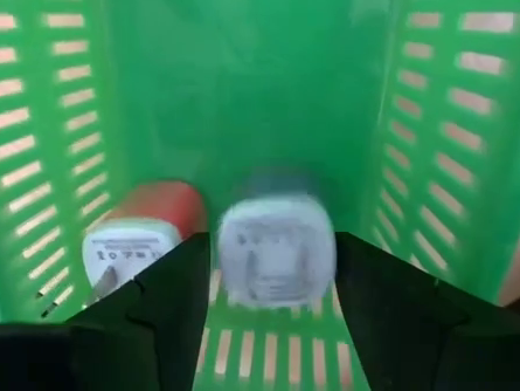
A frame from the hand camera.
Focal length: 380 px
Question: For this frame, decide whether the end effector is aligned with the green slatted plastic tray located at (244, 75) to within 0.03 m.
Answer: No

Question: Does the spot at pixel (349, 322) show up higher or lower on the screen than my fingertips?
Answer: The spot at pixel (349, 322) is lower in the picture.

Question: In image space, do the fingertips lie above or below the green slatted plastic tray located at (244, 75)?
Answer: In the photo, the fingertips are below the green slatted plastic tray located at (244, 75).

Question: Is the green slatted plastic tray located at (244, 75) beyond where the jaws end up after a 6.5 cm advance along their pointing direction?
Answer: No

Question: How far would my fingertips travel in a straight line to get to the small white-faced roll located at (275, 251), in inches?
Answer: About 0.2 in straight-line.

